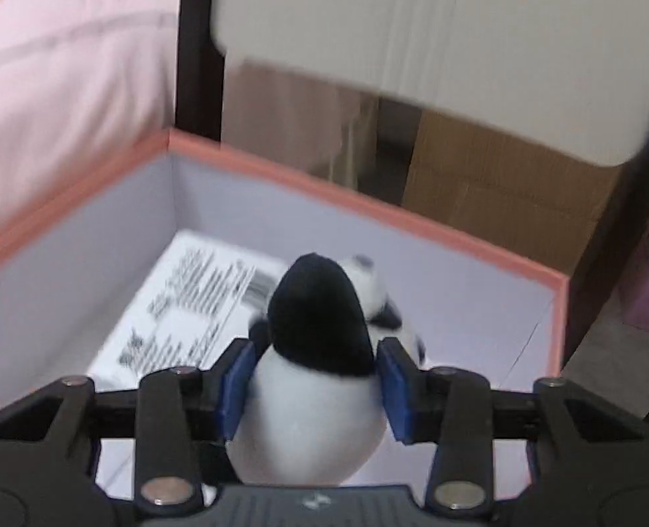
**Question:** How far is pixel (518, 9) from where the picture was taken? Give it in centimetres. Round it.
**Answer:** Depth: 23 cm.

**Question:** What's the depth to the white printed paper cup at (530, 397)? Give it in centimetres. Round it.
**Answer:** I can't spot any white printed paper cup.

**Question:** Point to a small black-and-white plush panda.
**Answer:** (314, 335)

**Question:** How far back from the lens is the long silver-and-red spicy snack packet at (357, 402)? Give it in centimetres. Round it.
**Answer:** There isn't a long silver-and-red spicy snack packet in this view.

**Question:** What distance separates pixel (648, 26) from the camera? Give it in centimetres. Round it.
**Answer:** 21 cm from the camera.

